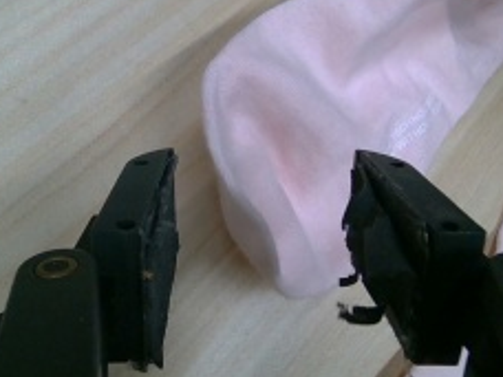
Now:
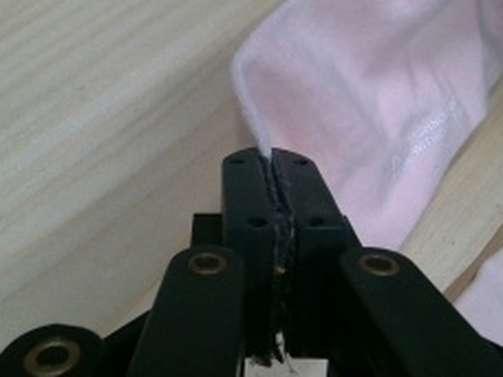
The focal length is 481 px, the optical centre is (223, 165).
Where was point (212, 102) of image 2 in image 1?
[182, 119]
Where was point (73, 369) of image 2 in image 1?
on the gripper
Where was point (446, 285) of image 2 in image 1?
hidden
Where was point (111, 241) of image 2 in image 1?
hidden
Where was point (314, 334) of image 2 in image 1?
on the gripper
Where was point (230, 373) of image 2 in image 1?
on the gripper
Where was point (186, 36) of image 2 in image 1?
[152, 35]
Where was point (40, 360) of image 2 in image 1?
on the gripper
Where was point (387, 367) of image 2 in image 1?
on the gripper
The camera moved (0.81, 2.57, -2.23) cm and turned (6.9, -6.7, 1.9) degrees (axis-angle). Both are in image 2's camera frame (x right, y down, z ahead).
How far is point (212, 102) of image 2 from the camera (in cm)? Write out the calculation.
Same point in image 1: (182, 119)
Lens distortion: small
Corrected for the turn = (182, 119) rotated by (-6.9, 6.7, -1.9) degrees = (238, 178)
Shift in y = 178 − 102 = 76 px
Pixels from centre = 178 − 165 = 13 px
Depth = (focal length × move down − pixels from centre × move ahead) ÷ shift = (481 × 2.57 − 13 × (-2.23)) ÷ 76 = (1236.17 − (-28.99)) ÷ 76 = 1265.16 ÷ 76 = 16.6 cm
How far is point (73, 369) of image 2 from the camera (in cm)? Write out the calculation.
Same point in image 1: it moves with the camera, so can't triangulate
Estimated depth ≈ 5.7 cm
